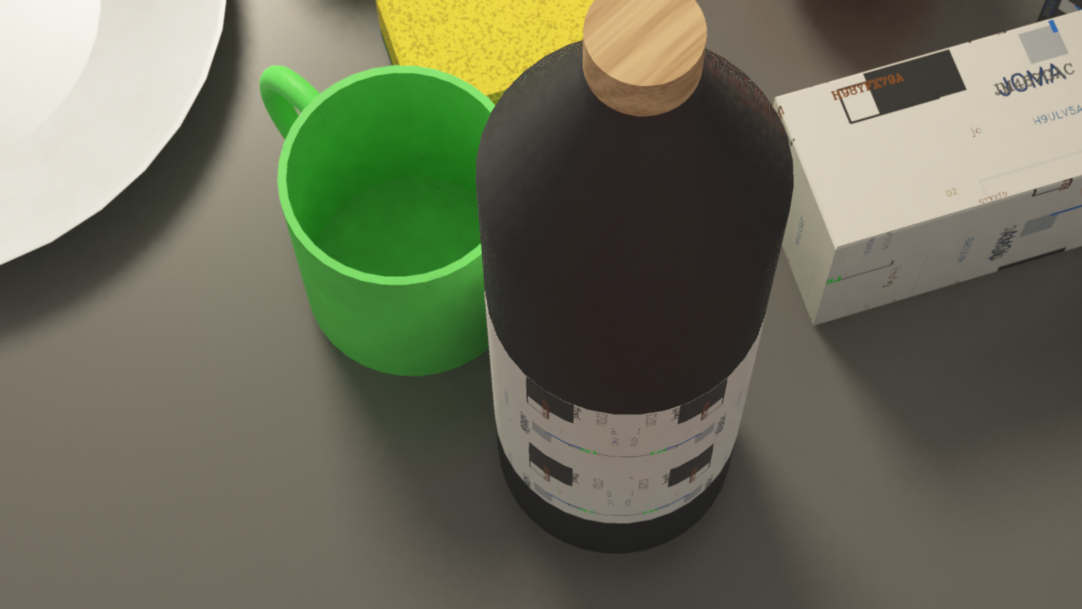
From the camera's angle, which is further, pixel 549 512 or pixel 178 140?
pixel 178 140

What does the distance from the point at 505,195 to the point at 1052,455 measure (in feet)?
1.034

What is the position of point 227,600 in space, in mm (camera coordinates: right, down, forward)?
(-115, 108, 788)

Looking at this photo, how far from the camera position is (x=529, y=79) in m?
0.587

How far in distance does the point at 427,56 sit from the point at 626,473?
21.1cm

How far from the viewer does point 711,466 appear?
73.8 centimetres

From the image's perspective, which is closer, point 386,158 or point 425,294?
point 425,294

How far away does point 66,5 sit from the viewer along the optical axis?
0.878 metres

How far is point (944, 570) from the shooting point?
790mm

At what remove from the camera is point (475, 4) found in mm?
841

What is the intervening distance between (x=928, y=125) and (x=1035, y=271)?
94 mm

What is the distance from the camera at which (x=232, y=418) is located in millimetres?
815

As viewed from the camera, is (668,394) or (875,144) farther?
(875,144)

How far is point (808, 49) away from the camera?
87.2 cm

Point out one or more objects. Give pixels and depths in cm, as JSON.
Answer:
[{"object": "bottle", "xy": [627, 272], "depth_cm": 56.8}]

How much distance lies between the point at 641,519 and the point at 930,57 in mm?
200

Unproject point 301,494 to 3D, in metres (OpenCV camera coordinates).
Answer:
(-0.089, 0.071, 0.803)

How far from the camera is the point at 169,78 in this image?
2.787 ft
